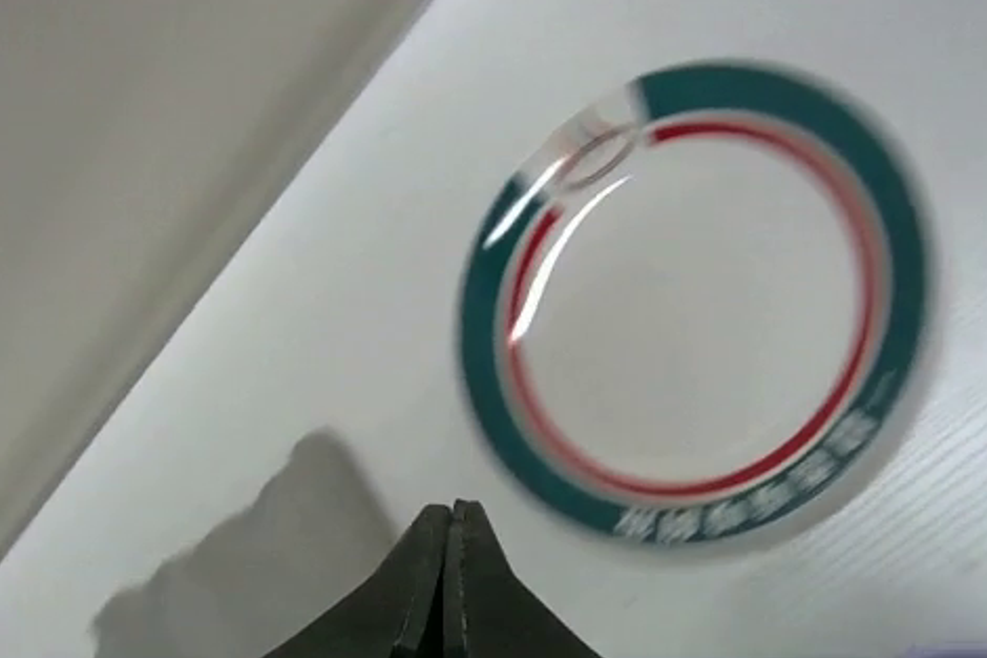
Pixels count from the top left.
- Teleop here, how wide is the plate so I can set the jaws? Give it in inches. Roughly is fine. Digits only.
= 8
